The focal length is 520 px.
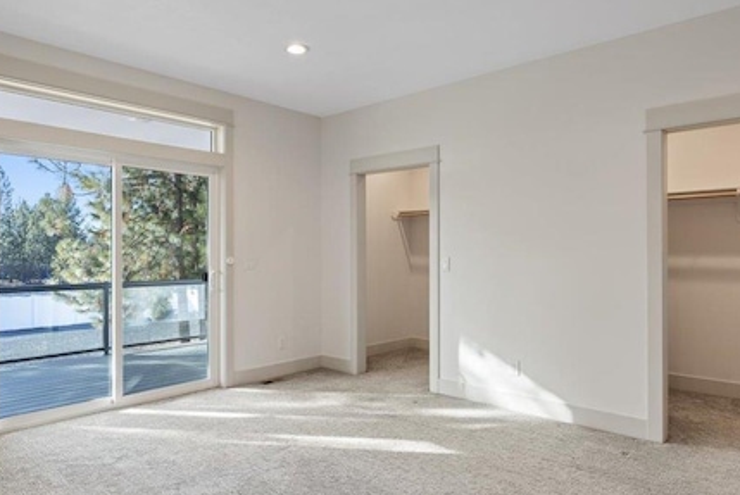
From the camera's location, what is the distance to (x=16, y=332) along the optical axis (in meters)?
3.71

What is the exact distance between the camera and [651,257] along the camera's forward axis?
3664mm

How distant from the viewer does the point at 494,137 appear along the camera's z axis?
448 cm

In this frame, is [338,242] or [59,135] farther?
[338,242]

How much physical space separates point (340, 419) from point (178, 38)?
305cm

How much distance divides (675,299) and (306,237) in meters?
3.61

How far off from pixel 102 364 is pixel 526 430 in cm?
362

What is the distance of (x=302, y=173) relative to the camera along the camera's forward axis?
5641 mm

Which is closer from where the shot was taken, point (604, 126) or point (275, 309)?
point (604, 126)

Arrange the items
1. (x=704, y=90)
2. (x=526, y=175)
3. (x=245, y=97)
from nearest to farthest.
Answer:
(x=704, y=90)
(x=526, y=175)
(x=245, y=97)

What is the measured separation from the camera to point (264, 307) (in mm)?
5209

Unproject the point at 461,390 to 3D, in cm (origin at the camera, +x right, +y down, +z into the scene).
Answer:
(79, 126, 461)

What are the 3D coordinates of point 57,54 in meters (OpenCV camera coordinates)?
(-2.33, -1.44, 3.72)

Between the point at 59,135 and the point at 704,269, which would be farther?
the point at 704,269

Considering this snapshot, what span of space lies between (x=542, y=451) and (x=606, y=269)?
137cm

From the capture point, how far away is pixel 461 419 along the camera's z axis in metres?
4.03

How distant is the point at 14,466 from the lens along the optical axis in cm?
295

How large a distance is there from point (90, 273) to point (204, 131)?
1699 millimetres

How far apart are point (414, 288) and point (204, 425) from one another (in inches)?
149

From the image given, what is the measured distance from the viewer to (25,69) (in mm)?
3538

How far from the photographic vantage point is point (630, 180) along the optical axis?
378cm

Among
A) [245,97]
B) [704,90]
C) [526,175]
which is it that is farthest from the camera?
[245,97]

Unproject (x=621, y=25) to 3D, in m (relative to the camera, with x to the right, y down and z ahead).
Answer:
(1.68, -1.49, 3.63)
